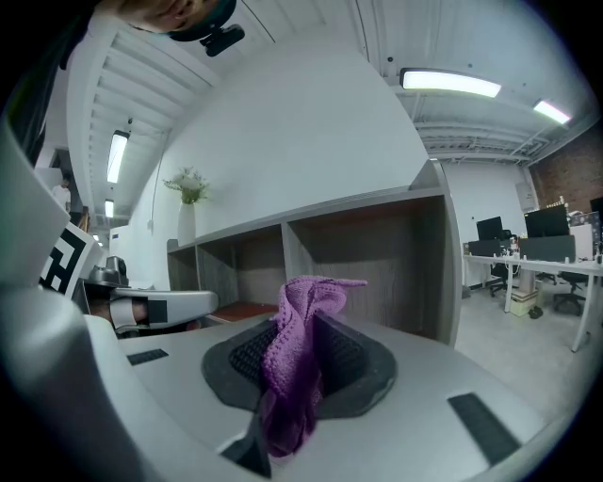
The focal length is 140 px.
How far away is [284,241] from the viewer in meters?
0.236

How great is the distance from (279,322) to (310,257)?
0.732ft

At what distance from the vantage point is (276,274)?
0.397 metres

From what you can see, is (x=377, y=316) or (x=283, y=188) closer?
(x=377, y=316)

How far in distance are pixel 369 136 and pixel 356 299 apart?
422 millimetres

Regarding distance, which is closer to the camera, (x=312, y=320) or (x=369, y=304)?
(x=312, y=320)

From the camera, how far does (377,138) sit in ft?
0.987

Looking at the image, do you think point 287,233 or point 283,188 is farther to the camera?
point 283,188

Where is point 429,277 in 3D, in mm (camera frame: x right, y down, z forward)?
(244, 68, 216)

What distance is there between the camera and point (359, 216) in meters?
0.248

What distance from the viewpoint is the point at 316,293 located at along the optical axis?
10.8cm

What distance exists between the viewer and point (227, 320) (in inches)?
11.75

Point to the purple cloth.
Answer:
(294, 359)

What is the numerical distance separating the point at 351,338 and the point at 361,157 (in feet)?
1.275

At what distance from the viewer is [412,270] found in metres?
0.262

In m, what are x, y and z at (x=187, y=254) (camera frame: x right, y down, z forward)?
(-0.499, 0.056, 0.519)

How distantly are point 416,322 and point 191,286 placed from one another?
0.832 meters

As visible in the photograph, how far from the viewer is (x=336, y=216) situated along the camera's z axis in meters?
0.233
